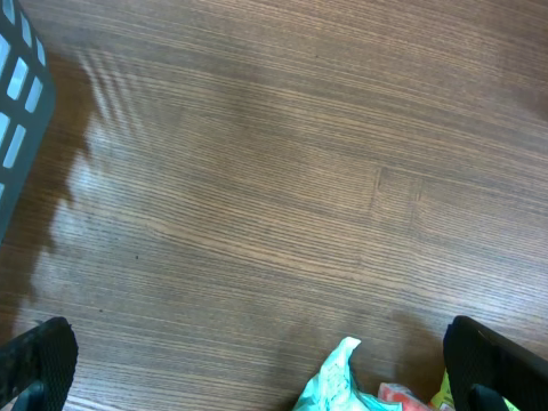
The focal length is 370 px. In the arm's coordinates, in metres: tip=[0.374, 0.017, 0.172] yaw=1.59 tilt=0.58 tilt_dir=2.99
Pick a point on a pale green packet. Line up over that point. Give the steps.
Pale green packet: pixel (331, 393)
Spot straight below the gripper: (234, 280)
Gap right in the picture ≈ 0.067 m
Gap up in the picture ≈ -0.074 m
Picture right, in the arm's axes = (cos(yaw), sin(yaw)) = (cos(1.59), sin(1.59)) = (-0.019, 1.000)
Picture up, in the arm's axes = (-sin(yaw), cos(yaw)) = (-1.000, -0.019)
Move = gap right * picture right + gap up * picture up = 0.067 * (-0.019, 1.000) + (-0.074) * (-1.000, -0.019) = (0.073, 0.068) m
Target = tip + move = (0.374, 0.017) + (0.073, 0.068) = (0.447, 0.085) m
Length of the move = sqrt(0.073^2 + 0.068^2) = 0.100 m
Lined up before moving (within 0.02 m)? 0.100 >= 0.02, so no
